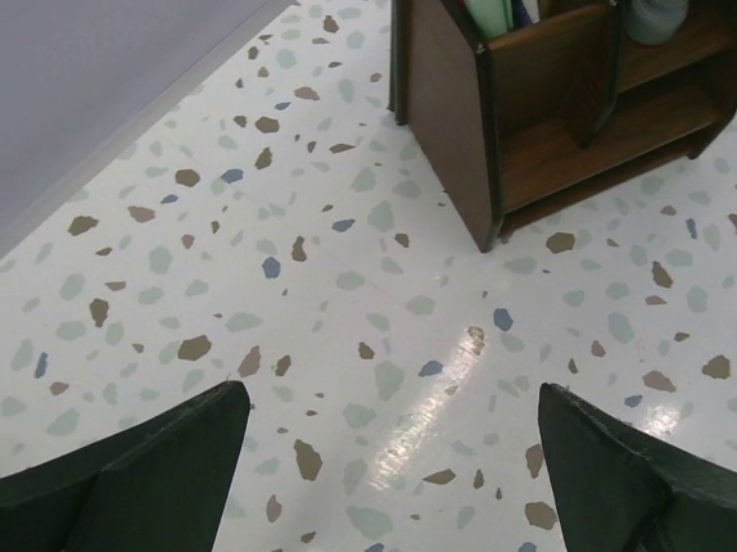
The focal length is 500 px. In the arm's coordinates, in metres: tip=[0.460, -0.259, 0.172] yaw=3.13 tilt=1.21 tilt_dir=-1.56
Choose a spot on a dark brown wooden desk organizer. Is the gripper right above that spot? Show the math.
Dark brown wooden desk organizer: pixel (480, 102)
Where the gripper would land: (411, 451)
Gap right in the image: about 0.037 m
Gap up in the image: about 0.155 m
Image right, in the arm's axes = (cos(yaw), sin(yaw)) = (cos(3.13), sin(3.13)) = (-1.000, 0.012)
Image up, in the arm's axes = (-sin(yaw), cos(yaw)) = (-0.012, -1.000)
Move = gap right * image right + gap up * image up = 0.037 * (-1.000, 0.012) + 0.155 * (-0.012, -1.000) = (-0.039, -0.155) m
Target = tip + move = (0.460, -0.259) + (-0.039, -0.155) = (0.421, -0.414) m
Distance to move = sqrt((-0.039)^2 + (-0.155)^2) = 0.160 m
Lined up (within 0.02 m)? 0.160 >= 0.02, so no
